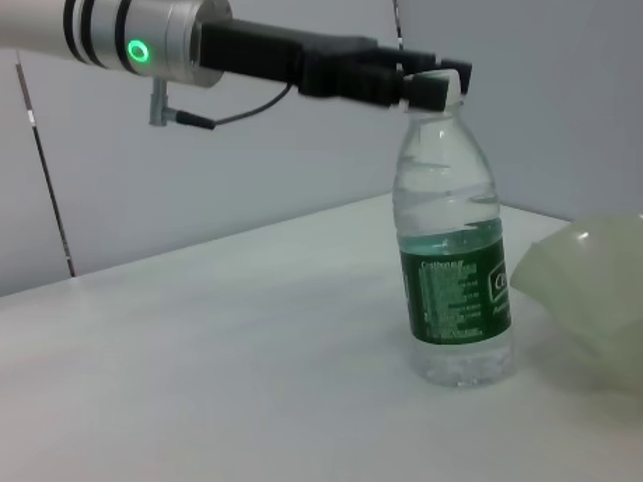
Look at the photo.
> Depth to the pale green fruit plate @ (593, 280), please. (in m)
Looks like 0.534 metres.
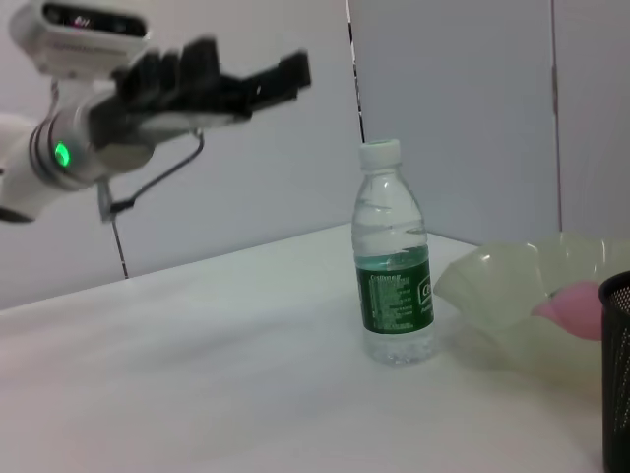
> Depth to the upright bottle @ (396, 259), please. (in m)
Looks like 0.450 metres.
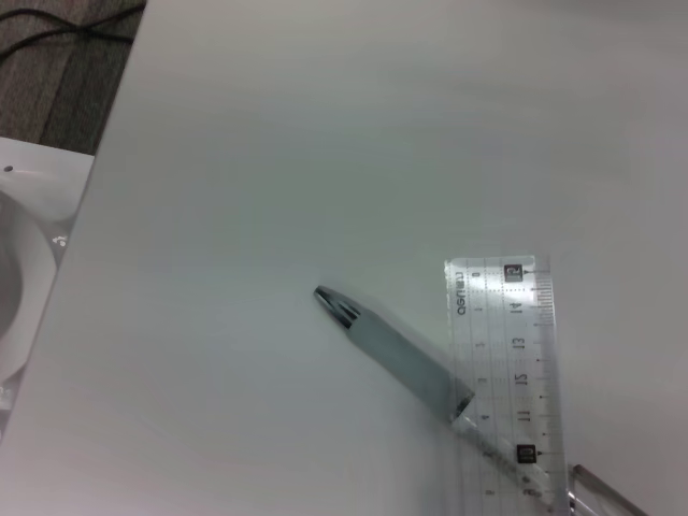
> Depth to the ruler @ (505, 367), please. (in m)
Looks like 0.193 metres.
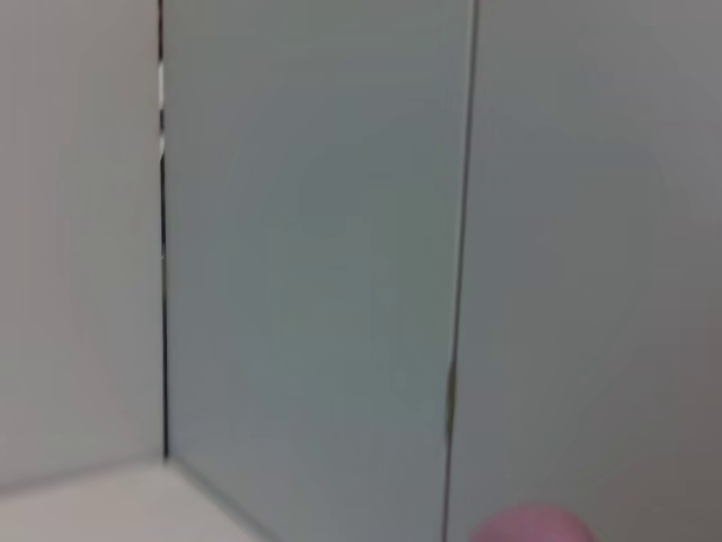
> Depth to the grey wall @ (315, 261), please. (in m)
Looks like 0.484 metres.
